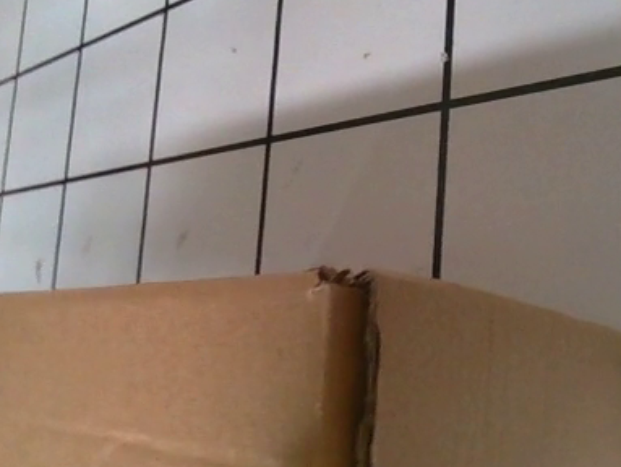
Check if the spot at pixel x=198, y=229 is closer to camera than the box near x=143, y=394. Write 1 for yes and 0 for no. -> 0
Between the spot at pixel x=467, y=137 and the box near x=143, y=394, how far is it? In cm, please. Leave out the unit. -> 18.4
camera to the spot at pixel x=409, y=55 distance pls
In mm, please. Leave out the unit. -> 285
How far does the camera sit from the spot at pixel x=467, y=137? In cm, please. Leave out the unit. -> 25.9
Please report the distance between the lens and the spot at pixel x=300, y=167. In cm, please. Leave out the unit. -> 31.4
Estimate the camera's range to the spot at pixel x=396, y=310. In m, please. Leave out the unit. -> 0.098
